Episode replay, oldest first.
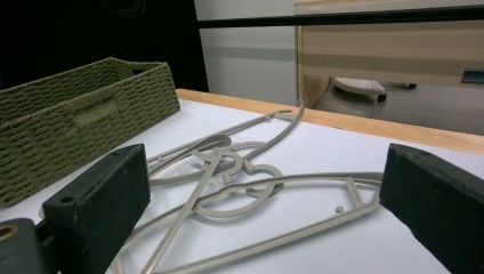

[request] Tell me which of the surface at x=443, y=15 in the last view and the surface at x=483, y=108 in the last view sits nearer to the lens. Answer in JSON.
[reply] {"estimate": "surface at x=443, y=15 in the last view"}
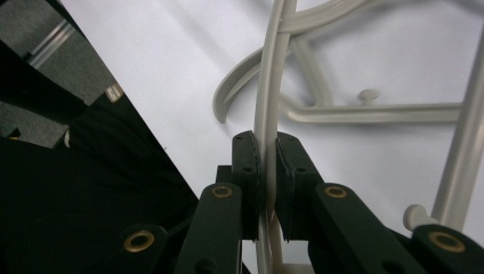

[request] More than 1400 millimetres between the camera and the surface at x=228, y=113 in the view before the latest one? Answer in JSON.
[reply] {"estimate": false}
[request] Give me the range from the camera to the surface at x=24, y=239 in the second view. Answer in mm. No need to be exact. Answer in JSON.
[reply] {"estimate_mm": 195}
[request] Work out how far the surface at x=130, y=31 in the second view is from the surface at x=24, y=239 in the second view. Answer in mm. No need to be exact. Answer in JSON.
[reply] {"estimate_mm": 188}
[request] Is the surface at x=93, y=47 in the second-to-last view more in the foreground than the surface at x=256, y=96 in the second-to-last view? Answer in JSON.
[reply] {"estimate": true}
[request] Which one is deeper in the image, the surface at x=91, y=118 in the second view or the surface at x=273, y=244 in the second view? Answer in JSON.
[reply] {"estimate": "surface at x=91, y=118 in the second view"}
